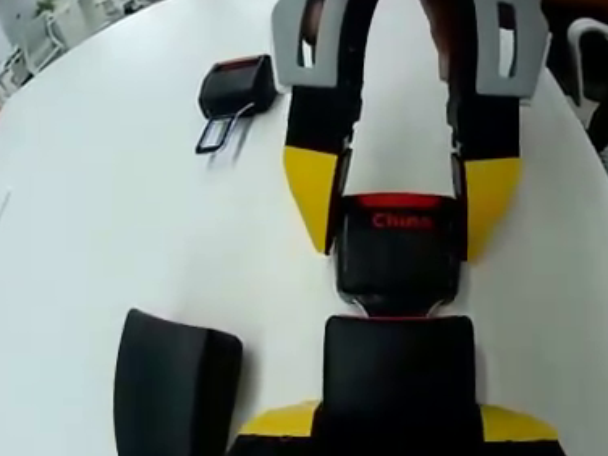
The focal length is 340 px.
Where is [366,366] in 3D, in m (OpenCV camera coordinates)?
(0.017, 0.041, 0.096)

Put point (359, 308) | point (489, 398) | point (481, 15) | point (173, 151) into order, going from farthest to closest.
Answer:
point (173, 151) → point (359, 308) → point (489, 398) → point (481, 15)

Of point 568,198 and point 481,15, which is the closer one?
point 481,15

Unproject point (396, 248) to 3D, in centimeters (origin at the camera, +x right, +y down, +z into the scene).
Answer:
(3.5, 0.8, 12.6)

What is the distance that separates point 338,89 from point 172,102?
19.9cm

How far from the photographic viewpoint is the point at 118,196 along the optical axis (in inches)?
8.47

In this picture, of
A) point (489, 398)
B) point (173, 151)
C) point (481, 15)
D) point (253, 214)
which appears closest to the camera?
point (481, 15)

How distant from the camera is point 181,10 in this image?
423 millimetres

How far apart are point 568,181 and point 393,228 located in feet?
0.378

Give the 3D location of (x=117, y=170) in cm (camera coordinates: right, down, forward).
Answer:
(-14.5, -4.3, 23.1)

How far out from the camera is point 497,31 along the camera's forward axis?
8.7 centimetres

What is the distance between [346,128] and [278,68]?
0.115 feet

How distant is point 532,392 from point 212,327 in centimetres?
14.2

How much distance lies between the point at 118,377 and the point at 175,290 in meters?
0.056

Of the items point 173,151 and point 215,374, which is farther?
point 173,151

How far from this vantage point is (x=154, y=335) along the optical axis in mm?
124

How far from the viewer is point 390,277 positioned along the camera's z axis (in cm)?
12.4

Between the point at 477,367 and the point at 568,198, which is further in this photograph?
the point at 568,198

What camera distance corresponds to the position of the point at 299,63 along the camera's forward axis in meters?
0.117

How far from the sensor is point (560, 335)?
111 mm

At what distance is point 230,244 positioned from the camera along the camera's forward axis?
0.172 meters

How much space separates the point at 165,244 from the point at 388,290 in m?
0.126

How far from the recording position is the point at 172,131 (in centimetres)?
23.7
